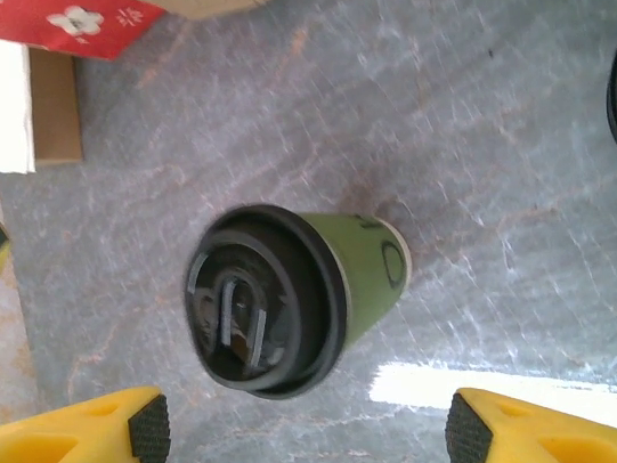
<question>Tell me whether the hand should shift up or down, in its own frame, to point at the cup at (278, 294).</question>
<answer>Shift down.</answer>
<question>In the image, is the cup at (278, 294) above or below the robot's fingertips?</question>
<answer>In the image, the cup at (278, 294) is above the robot's fingertips.</answer>
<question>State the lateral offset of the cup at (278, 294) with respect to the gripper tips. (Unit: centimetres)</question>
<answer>From here, 1.1 cm left.</answer>
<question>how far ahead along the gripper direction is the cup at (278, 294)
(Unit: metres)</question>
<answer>About 0.086 m along the axis.</answer>
